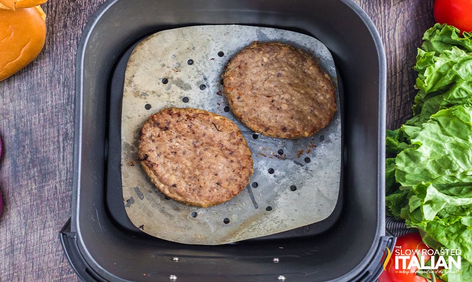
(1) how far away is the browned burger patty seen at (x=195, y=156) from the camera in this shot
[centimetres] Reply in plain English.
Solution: I'd estimate 50.2 cm.
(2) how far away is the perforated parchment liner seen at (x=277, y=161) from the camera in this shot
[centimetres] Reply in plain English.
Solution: It's about 51.4 cm away.
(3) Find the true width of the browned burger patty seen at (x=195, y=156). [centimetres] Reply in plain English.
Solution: About 10.4 cm across.
